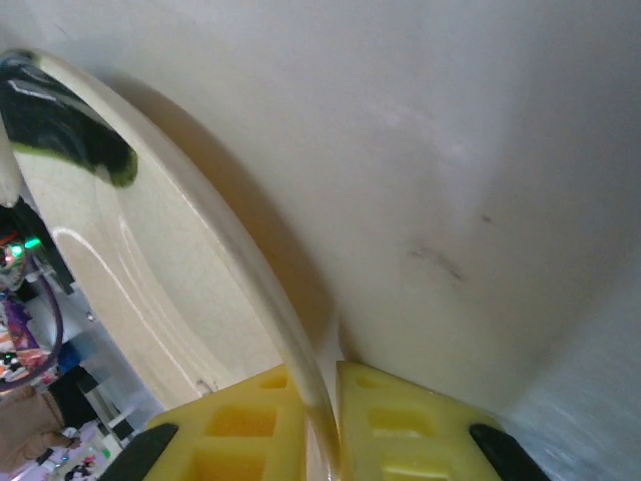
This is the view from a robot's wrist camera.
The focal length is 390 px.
Q1. Verify: the spot at 444,431 has smaller depth from the camera than the cream plate at 150,261.
A1. yes

Q2. Verify: the spot at 596,177 has smaller depth from the camera than the spot at 225,232.
A2. yes

Q3. Verify: the spot at 24,316 has smaller depth from the camera than the spot at 467,364.
A3. no

Q4. Verify: the spot at 542,443 has smaller depth from the camera than the spot at 66,277.
A4. yes

Q5. What is the distance between the spot at 24,316 and the cream plate at 150,261, measured point to point in cm?
A5. 60.7

Q6. How long would a straight line from the spot at 444,431 to the spot at 66,277 be in cm?
A6. 33.7

Q7. The spot at 467,364 and the spot at 542,443: distance in cm?
A7. 1.6

Q8. If you measured straight from the spot at 225,232 to the spot at 596,177 with a ruler, what would you get in cm?
A8. 5.1

